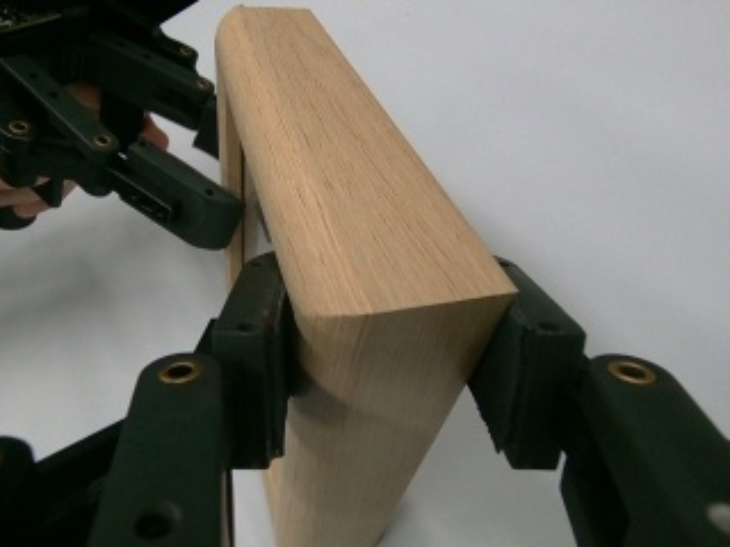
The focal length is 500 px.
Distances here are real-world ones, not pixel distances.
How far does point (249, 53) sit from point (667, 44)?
23.7 centimetres

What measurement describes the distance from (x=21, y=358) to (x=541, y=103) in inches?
11.66

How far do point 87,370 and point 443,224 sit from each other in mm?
212

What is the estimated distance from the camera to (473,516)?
0.155m

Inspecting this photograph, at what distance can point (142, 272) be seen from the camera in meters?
0.257

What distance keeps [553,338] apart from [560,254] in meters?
0.141

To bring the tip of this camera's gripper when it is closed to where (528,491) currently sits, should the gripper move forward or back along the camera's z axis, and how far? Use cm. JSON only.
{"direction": "forward", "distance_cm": 4.3}

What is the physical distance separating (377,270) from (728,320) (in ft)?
0.513

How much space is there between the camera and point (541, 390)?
0.074 meters

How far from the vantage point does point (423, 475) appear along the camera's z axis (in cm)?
16.6

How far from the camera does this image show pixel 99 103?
203mm

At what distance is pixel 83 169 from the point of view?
15.1cm

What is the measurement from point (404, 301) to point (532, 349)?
0.80 inches

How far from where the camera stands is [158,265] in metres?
0.258

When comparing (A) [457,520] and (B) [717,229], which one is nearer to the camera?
(A) [457,520]

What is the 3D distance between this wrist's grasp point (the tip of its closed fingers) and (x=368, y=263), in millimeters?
41

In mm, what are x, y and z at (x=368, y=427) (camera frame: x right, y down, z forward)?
(1, 28, 89)

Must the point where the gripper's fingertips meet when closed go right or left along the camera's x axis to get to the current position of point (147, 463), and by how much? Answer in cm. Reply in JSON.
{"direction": "left", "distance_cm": 2.4}

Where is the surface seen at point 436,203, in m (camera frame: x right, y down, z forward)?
(0.012, -0.012, 0.086)

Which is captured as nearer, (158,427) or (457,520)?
(158,427)

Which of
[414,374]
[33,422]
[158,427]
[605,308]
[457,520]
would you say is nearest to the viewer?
[158,427]

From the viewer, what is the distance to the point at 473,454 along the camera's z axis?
166 millimetres

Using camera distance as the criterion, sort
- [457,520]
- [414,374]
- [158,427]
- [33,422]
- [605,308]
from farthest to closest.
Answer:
1. [33,422]
2. [605,308]
3. [457,520]
4. [414,374]
5. [158,427]

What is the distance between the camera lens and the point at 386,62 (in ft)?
1.032

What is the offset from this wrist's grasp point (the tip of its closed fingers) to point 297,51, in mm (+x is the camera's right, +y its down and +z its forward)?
(-18, -65, 11)

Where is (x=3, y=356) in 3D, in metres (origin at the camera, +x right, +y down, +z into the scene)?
(-0.189, 0.044, 0.245)

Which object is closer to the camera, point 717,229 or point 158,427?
point 158,427
